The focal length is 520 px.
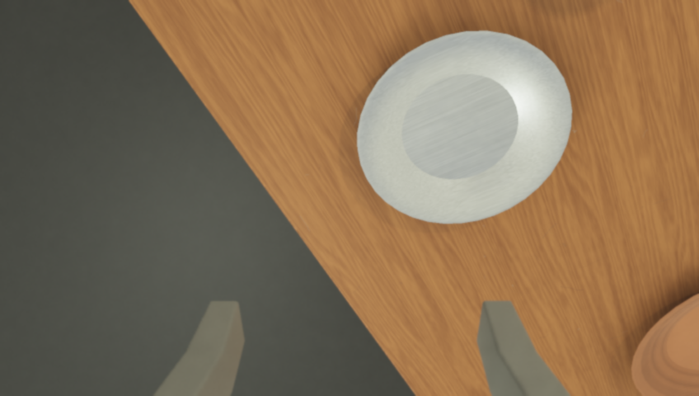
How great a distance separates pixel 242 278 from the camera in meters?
1.311

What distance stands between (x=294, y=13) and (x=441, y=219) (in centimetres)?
19.8

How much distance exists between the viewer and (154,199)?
117.1 centimetres

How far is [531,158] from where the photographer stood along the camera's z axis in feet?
1.342

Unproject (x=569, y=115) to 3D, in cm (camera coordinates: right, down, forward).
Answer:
(16.2, -6.0, 38.3)

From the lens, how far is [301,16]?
0.355m

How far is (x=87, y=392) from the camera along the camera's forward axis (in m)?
1.546

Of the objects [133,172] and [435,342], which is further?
[133,172]

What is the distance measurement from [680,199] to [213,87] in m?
0.399

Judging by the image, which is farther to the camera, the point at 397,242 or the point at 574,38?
the point at 397,242

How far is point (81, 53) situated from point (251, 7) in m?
0.784

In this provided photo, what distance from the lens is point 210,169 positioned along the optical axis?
1132mm

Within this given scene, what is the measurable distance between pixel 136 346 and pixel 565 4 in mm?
1416

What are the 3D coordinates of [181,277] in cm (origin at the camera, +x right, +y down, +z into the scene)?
(-41.9, 19.9, 130.4)

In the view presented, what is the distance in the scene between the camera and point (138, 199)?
3.837 ft

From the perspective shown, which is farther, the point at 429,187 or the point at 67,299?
the point at 67,299

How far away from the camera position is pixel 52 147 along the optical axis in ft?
3.580
